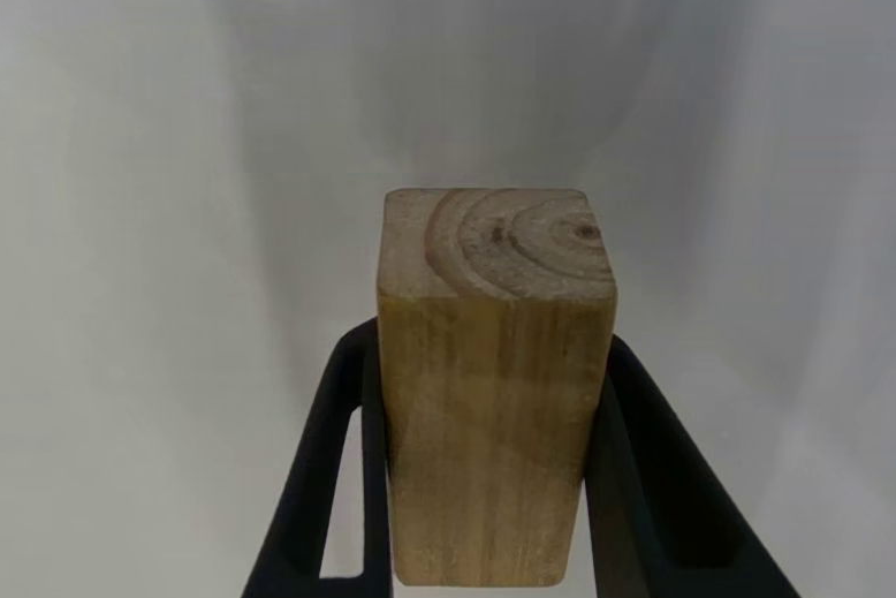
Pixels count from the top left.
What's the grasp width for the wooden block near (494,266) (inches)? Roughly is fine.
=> 1 in
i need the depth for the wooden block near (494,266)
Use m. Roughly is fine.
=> 0.09 m
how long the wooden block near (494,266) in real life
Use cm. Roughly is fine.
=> 6 cm
